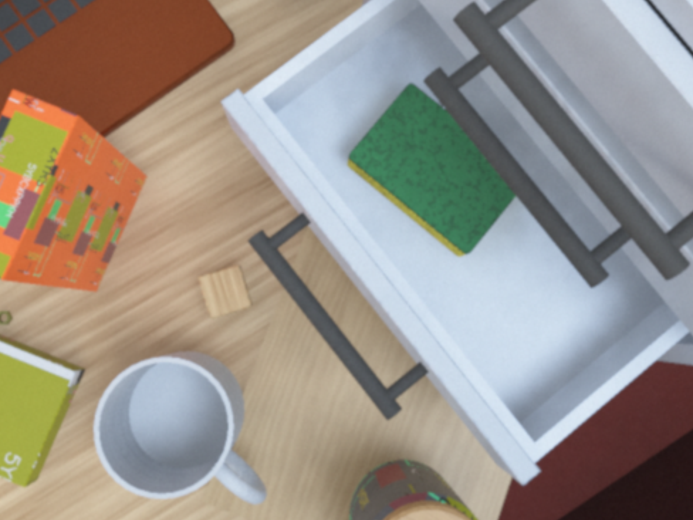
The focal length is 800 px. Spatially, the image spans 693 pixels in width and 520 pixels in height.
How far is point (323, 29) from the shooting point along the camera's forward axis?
608mm

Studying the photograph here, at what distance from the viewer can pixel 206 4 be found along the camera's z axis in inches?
23.35

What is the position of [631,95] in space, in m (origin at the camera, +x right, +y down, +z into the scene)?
(0.110, -0.064, 0.309)

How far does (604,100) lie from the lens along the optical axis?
33.0 cm

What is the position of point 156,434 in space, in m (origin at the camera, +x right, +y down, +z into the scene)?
(-0.134, 0.123, 0.575)

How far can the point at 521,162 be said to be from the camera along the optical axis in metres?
0.505

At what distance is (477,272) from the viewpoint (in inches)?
19.64

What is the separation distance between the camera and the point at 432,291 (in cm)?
49.7

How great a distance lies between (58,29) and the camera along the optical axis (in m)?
0.587

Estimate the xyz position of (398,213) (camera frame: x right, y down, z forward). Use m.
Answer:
(0.032, -0.029, 0.499)

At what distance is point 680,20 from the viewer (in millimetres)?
273

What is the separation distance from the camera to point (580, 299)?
501mm
